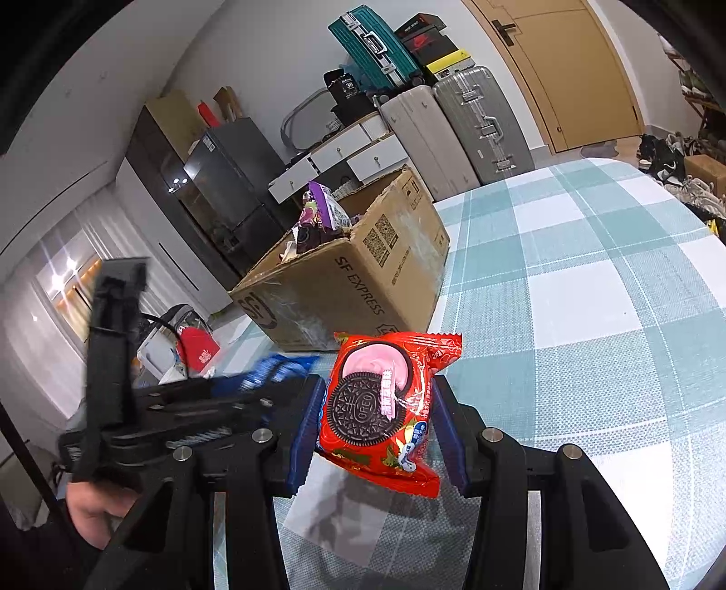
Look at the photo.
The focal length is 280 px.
> What's the additional depth of the point at column 381, row 291 compared with the point at column 240, row 445?
11.6 cm
> Would the point at column 437, row 460 be farther from the viewpoint than the point at column 339, row 430?
yes
> Is the point at column 345, row 133 less than 200 cm away from where the picture was taken?
yes
